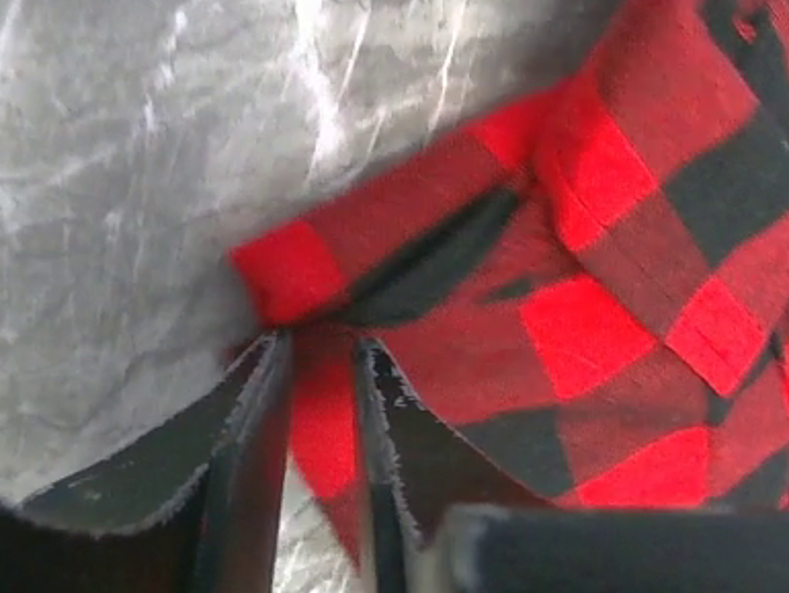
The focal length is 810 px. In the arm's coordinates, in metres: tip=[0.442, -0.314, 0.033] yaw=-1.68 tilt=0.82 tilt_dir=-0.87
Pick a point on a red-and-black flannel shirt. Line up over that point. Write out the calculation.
Red-and-black flannel shirt: at (626, 280)
Going straight down, the gripper lands at: (297, 337)
Gap right in the image ~ 0.067 m
Gap up in the image ~ 0.005 m
Image right, in the arm's axes = (cos(yaw), sin(yaw)) = (cos(-1.68), sin(-1.68)) = (-0.109, -0.994)
Image up, in the arm's axes = (-sin(yaw), cos(yaw)) = (0.994, -0.109)
Move = gap right * image right + gap up * image up = 0.067 * (-0.109, -0.994) + 0.005 * (0.994, -0.109) = (-0.002, -0.067) m
New position = tip + move = (0.442, -0.314) + (-0.002, -0.067) = (0.440, -0.381) m
Length of the move = sqrt((-0.002)**2 + (-0.067)**2) = 0.067 m
Lined up before moving (within 0.02 m)? 0.067 >= 0.02, so no
